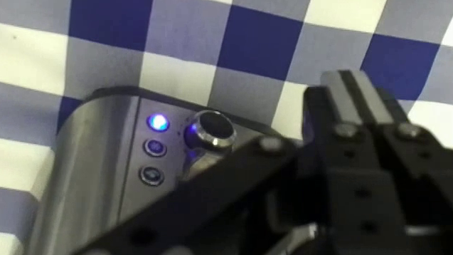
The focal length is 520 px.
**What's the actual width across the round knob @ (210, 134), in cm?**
2.7 cm.

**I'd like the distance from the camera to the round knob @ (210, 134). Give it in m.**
0.276 m.

